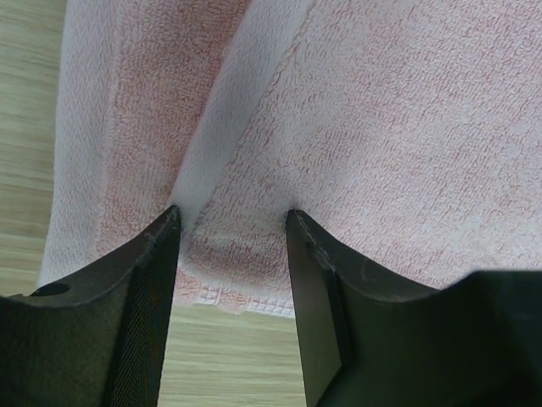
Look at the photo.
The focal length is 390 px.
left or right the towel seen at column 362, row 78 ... right
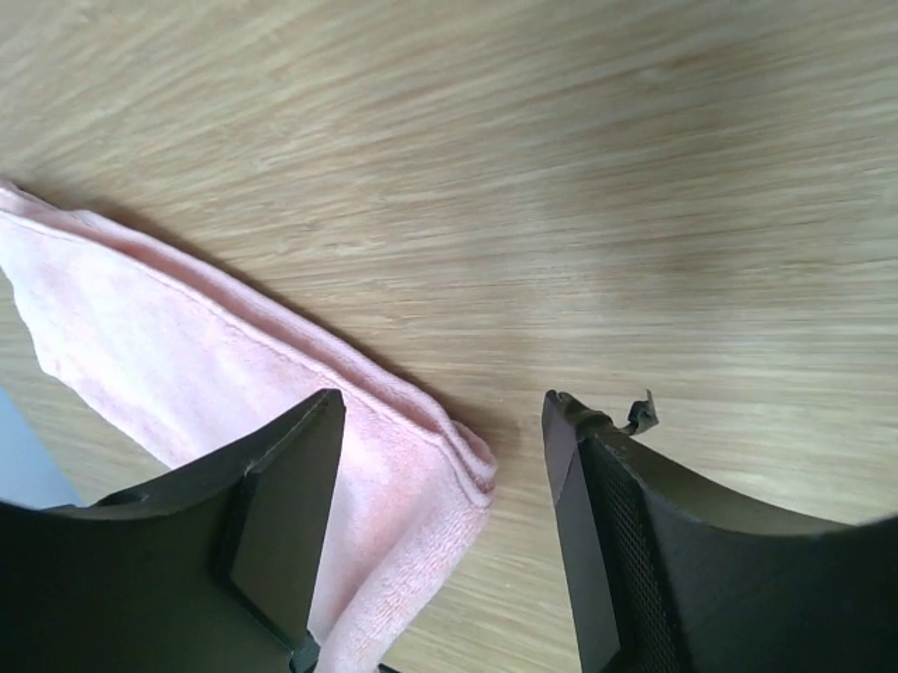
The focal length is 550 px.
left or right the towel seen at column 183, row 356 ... left
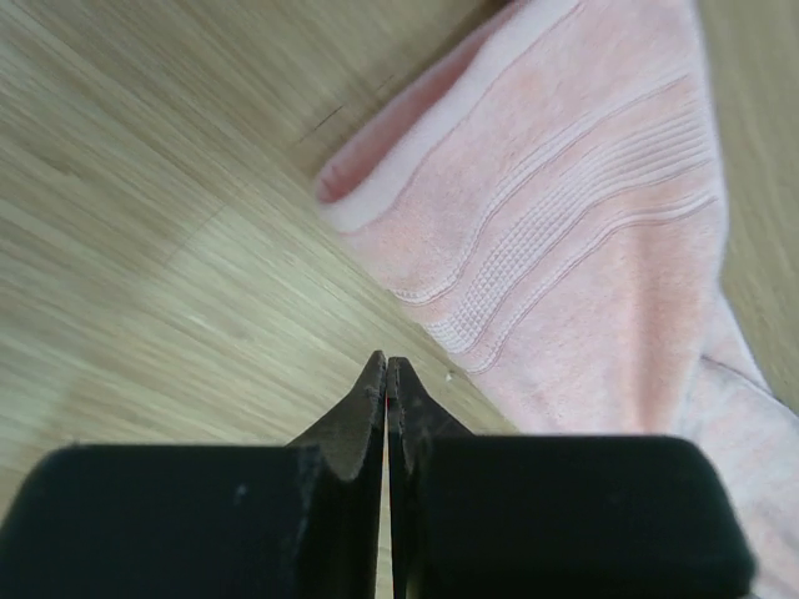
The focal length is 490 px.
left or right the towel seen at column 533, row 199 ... right
